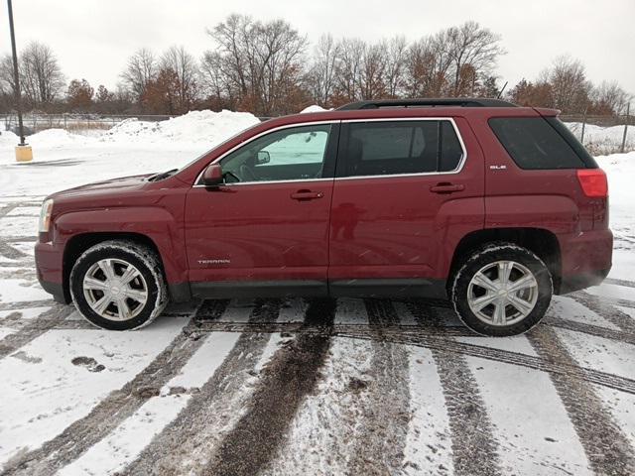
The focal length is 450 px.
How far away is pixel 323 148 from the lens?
141 inches

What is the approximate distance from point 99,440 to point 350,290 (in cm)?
198

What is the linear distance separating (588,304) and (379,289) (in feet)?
7.40

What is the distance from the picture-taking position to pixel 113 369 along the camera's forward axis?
321cm

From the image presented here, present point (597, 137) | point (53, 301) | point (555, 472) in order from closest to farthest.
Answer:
point (555, 472)
point (53, 301)
point (597, 137)

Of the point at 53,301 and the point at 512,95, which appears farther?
the point at 512,95

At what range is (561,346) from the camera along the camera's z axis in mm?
3498

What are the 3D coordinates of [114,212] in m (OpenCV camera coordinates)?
(-1.63, -0.20, 3.61)

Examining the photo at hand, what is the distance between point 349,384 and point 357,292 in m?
0.84

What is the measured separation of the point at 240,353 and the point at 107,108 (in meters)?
71.5

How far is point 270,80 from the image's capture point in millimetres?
62719

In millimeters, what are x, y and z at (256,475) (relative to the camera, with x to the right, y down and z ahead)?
(-302, 1178, 2221)

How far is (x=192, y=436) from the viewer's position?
8.18ft

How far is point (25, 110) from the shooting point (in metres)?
56.7

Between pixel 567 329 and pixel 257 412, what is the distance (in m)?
2.72

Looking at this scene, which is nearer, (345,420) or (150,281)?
(345,420)

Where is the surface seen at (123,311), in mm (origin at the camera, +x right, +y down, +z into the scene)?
(-1622, 618, 3748)

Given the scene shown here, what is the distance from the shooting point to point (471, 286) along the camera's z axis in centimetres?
352

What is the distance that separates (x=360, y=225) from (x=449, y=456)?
1.71m

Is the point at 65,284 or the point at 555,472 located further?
the point at 65,284

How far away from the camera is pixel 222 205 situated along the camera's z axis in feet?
11.5

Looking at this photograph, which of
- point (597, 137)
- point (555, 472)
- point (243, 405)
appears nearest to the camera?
point (555, 472)

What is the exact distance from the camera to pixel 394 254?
3514mm
